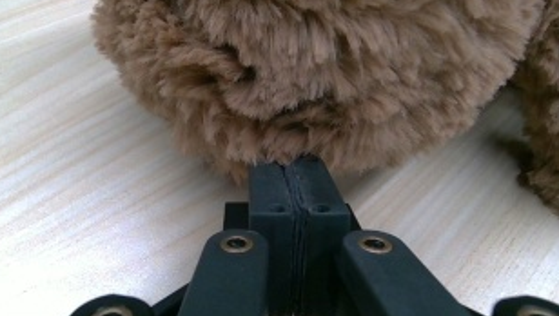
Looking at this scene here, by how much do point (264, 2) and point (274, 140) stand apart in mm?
35

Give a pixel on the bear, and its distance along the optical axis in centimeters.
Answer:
(318, 46), 10.2 centimeters

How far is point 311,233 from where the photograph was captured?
0.259 feet

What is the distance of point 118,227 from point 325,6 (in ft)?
0.30

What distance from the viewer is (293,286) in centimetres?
8.2

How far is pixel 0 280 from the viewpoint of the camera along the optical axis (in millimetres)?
110

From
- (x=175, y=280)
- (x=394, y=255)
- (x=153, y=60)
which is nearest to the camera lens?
(x=394, y=255)

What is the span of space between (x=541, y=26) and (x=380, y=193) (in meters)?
0.07

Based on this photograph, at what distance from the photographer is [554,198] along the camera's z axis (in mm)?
153

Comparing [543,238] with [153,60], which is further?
[543,238]

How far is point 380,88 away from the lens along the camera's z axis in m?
0.11

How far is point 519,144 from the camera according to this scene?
176 millimetres

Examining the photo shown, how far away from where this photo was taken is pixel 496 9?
0.09 metres

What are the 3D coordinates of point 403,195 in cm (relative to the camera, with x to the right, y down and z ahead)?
(4.6, 1.4, 15.0)

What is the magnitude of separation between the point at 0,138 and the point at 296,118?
0.12 metres

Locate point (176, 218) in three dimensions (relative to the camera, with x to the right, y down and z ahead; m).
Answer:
(-0.035, 0.021, 0.132)

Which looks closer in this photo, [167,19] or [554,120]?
[167,19]

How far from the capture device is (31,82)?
0.17 meters
